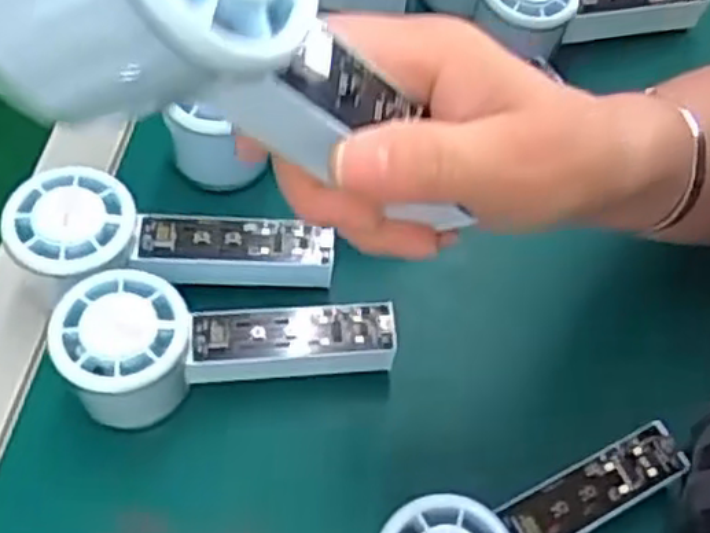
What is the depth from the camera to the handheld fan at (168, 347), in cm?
41.2
